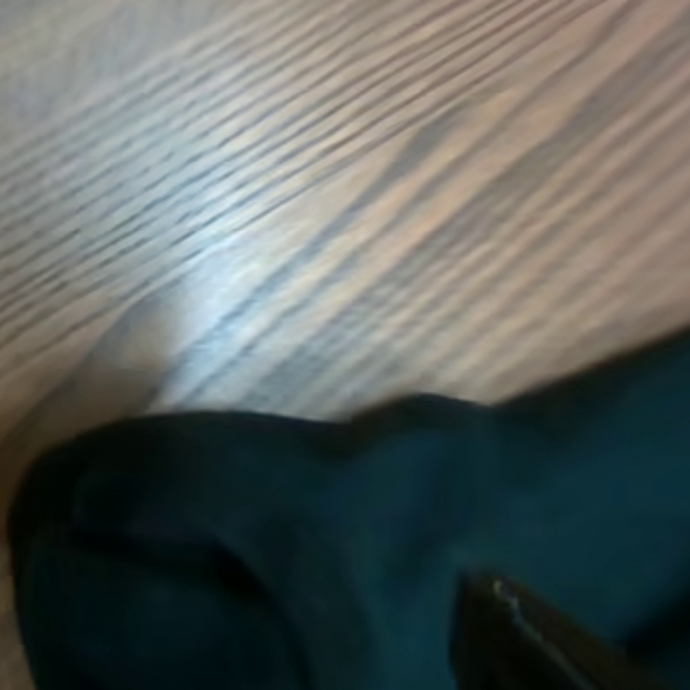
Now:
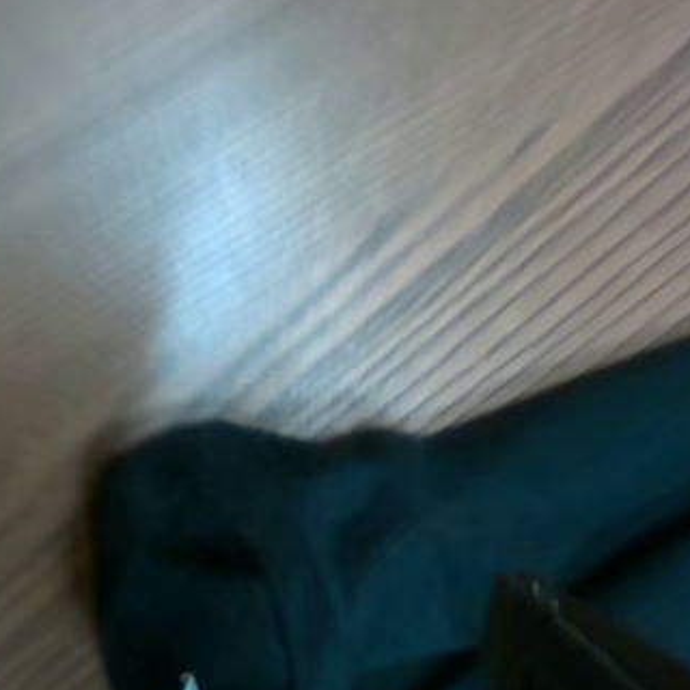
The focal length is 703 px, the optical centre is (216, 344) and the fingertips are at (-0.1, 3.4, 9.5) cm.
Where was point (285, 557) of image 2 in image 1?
[297, 576]
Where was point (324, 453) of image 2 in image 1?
[353, 434]
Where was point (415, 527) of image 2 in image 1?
[476, 527]
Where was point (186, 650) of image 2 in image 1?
out of view
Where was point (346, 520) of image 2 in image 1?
[387, 520]
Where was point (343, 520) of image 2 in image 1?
[384, 520]
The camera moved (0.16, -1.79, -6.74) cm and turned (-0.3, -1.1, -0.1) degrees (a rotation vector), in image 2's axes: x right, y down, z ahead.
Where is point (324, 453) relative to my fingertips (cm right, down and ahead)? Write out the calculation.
Same point in image 1: (353, 434)
Lens distortion: small
With the camera's turn undone = (353, 434) rotated by (0.3, 1.1, 0.1) degrees = (367, 431)
Shift in x = 367 − 324 = 43 px
Pixels from centre = 367 − 216 = 151 px
Depth = (focal length × move right − pixels from centre × move ahead) / shift = (703 × 0.16 − 151 × (-6.74)) / 43 = (112.48 − (-1017.74)) / 43 = 1130.22 / 43 = 26.3 cm
Right of the camera = (x − centre x) × depth / focal length = (324 − 216) × 26.3 / 703 = 4.0 cm
Down from the camera = (y − centre y) × depth / focal length = (453 − 344) × 26.3 / 703 = 4.1 cm
From the fingertips = (right, down, depth) − fingertips = (4.0, 4.1, 26.3) − (-0.1, 3.4, 9.5) = (4.1, 0.7, 16.8) cm
Between the fingers? no
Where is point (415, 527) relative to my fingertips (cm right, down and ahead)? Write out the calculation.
Same point in image 1: (476, 527)
Lens distortion: small
With the camera's turn undone = (476, 527) rotated by (0.3, 1.1, 0.1) degrees = (491, 525)
Shift in x = 491 − 415 = 76 px
Pixels from centre = 491 − 216 = 275 px
Depth = (focal length × move right − pixels from centre × move ahead) / shift = (703 × 0.16 − 275 × (-6.74)) / 76 = (112.48 − (-1853.5)) / 76 = 1965.98 / 76 = 25.9 cm
Right of the camera = (x − centre x) × depth / focal length = (415 − 216) × 25.9 / 703 = 7.3 cm
Down from the camera = (y − centre y) × depth / focal length = (527 − 344) × 25.9 / 703 = 6.7 cm
From the fingertips = (right, down, depth) − fingertips = (7.3, 6.7, 25.9) − (-0.1, 3.4, 9.5) = (7.4, 3.3, 16.4) cm
Between the fingers? no
